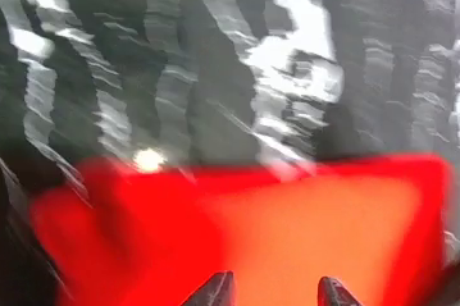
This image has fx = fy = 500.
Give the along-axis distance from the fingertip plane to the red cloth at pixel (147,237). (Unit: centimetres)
Around 3.5 cm forward.
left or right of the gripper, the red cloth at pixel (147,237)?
From what I can see, left.
